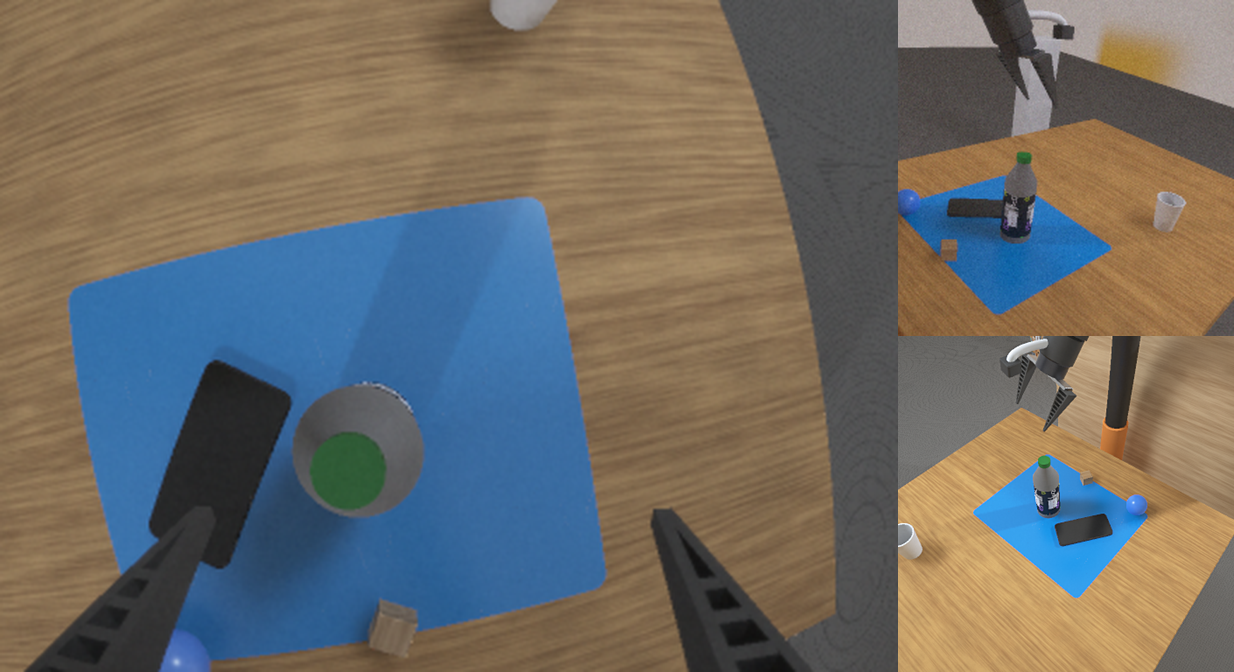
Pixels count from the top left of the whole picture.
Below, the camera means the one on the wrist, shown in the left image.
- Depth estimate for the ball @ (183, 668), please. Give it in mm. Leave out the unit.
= 332
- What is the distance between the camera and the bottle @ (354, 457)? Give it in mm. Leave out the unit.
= 216
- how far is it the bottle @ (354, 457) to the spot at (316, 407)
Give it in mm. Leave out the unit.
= 60
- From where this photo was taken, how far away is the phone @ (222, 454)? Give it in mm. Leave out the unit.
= 387
